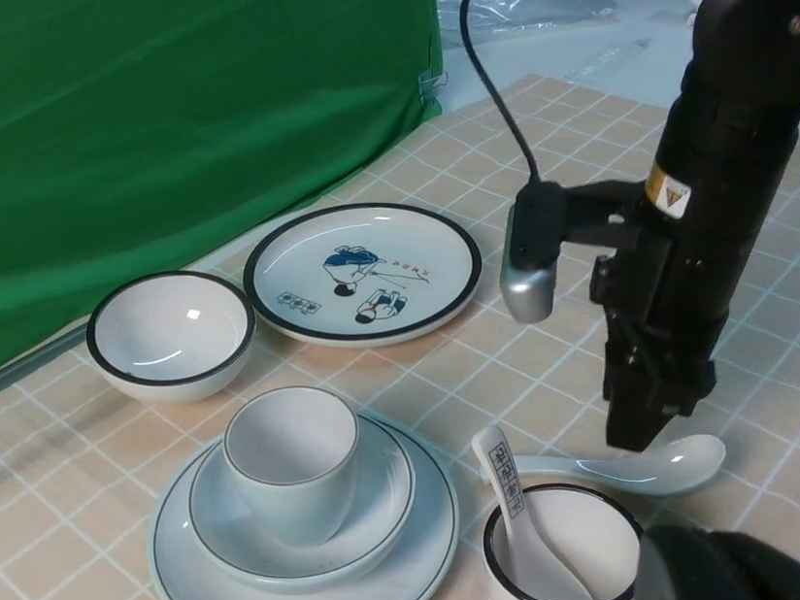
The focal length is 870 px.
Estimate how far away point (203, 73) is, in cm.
69.4
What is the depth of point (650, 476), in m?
0.539
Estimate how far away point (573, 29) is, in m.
1.080
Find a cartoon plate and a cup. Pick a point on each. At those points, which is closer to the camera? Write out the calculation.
Cartoon plate: at (360, 275), depth ≈ 71.3 cm
Cup: at (291, 433), depth ≈ 49.3 cm
Compare the depths: 49.3 < 71.3
Closer: cup
